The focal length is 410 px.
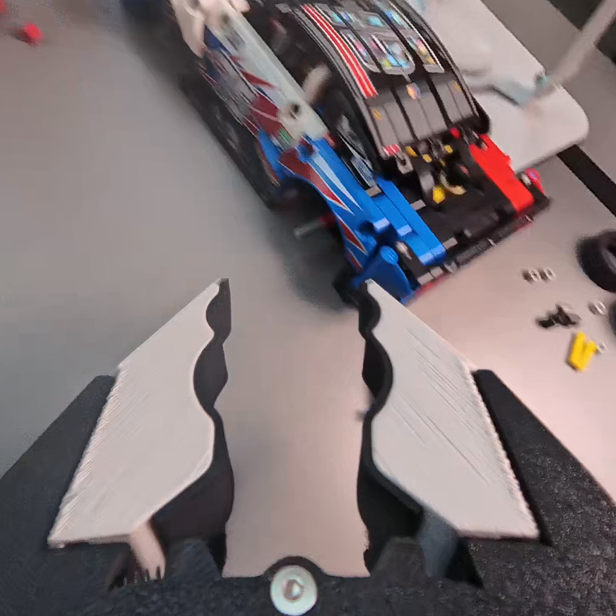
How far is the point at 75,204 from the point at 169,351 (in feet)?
0.47

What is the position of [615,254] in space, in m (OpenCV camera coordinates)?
(0.213, -0.036, 0.293)

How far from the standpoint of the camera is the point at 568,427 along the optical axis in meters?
0.23

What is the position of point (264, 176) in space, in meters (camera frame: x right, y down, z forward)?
(-0.024, -0.070, 0.226)

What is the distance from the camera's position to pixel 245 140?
0.775ft

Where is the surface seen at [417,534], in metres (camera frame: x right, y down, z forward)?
(0.018, 0.037, 0.066)

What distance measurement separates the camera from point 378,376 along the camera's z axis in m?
0.10

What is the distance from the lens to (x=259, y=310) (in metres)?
0.20

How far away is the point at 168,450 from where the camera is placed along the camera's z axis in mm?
73

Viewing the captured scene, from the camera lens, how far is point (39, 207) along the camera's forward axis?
0.19 metres

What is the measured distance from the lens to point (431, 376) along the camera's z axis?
0.303 ft

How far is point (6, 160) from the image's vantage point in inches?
7.81

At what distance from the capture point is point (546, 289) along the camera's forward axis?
0.26 metres

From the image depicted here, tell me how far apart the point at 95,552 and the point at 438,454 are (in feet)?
0.19
